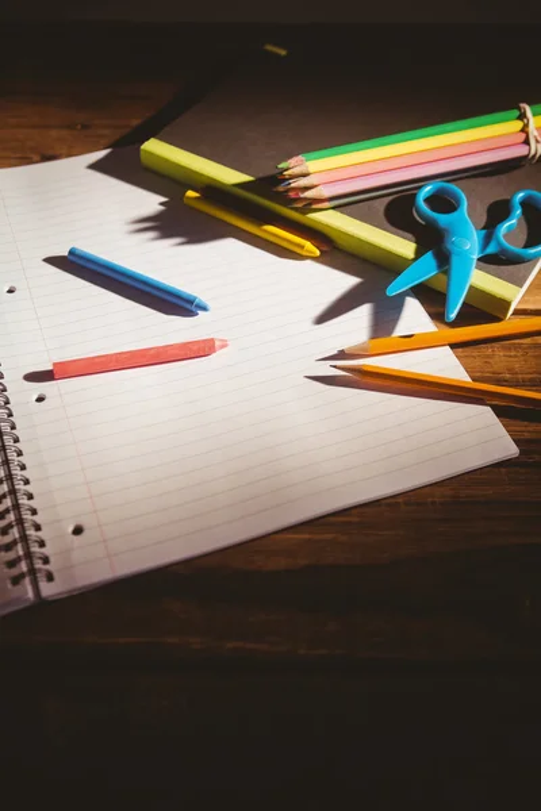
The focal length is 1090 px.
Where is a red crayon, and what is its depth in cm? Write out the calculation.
Pixel: (138, 357)
Opposite edges: (53, 372), (227, 343)
Size in the image = √((227 - 53)² + (372 - 343)²) = 176 px
True size ≈ 9.0 cm
Distance from the camera = focal length × true size / size in the image = 1090 × 9.0 / 176 = 55.7 cm
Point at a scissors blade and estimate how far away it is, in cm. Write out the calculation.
Pixel: (457, 283)
Opposite edges: (449, 321), (464, 254)
Size in the image = √((464 - 449)² + (321 - 254)²) = 69 px
True size ≈ 3.5 cm
Distance from the camera = focal length × true size / size in the image = 1090 × 3.5 / 69 = 55.3 cm
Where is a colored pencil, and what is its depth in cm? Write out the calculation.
Pixel: (405, 162)
Opposite edges: (275, 189), (540, 133)
Size in the image = √((540 - 275)² + (189 - 133)²) = 271 px
True size ≈ 15.3 cm
Distance from the camera = focal length × true size / size in the image = 1090 × 15.3 / 271 = 61.5 cm
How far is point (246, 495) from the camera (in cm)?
50.4
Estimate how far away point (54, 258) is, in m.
0.605
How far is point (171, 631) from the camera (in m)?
0.472
